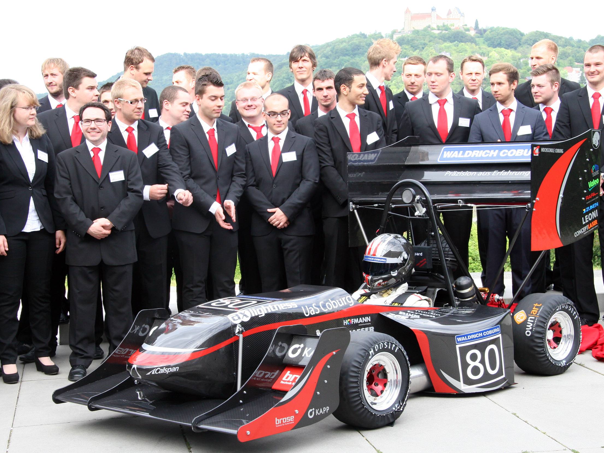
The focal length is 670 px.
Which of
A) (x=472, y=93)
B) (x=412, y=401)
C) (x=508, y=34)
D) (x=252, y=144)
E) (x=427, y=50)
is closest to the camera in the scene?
(x=412, y=401)

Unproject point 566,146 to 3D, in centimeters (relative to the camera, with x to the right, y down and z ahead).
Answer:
(234, -70, 588)

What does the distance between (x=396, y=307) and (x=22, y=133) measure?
3.78 m

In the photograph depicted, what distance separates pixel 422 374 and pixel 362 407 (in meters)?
0.84

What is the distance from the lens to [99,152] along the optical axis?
620cm

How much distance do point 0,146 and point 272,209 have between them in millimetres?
2630

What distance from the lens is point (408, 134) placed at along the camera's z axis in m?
7.84

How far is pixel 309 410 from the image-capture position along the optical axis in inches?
156

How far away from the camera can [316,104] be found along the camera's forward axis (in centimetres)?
843

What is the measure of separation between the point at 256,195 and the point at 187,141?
896 mm

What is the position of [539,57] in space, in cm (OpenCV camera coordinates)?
(319, -227, 897)

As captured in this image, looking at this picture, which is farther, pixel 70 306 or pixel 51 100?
pixel 51 100

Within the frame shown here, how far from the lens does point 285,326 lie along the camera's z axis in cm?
424

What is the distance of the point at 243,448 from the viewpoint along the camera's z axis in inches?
162

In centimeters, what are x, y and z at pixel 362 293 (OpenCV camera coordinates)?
(49, 53, 536)

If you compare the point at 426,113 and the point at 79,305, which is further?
the point at 426,113

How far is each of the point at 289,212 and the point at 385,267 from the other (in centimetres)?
198

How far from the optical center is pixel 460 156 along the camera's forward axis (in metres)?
5.99

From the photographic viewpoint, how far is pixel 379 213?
22.1 ft

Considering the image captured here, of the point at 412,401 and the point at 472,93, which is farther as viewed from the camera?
the point at 472,93

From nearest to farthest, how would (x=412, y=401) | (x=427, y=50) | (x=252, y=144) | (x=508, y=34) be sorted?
1. (x=412, y=401)
2. (x=252, y=144)
3. (x=427, y=50)
4. (x=508, y=34)

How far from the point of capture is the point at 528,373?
578 cm

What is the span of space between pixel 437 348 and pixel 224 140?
130 inches
